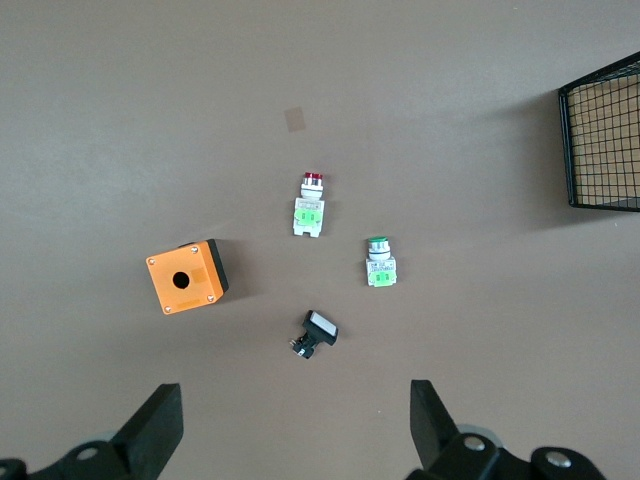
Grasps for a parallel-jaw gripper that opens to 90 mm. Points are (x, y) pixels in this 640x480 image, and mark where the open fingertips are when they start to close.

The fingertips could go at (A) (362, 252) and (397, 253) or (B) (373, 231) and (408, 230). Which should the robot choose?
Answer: A

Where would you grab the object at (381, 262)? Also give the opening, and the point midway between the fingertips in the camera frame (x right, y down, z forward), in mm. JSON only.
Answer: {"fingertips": [[359, 261], [399, 258]], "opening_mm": 56, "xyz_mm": [77, 21, 530]}

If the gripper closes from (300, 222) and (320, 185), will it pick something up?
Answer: No

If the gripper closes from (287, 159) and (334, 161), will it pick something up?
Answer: No

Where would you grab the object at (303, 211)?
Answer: [[289, 202], [331, 205]]

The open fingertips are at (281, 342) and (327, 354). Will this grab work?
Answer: Yes

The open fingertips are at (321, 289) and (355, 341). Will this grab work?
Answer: No

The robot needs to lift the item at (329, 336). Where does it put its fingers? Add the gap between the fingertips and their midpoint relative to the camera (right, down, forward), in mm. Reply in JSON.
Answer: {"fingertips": [[293, 313], [336, 350]], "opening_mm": 81, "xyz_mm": [-12, 123, 546]}

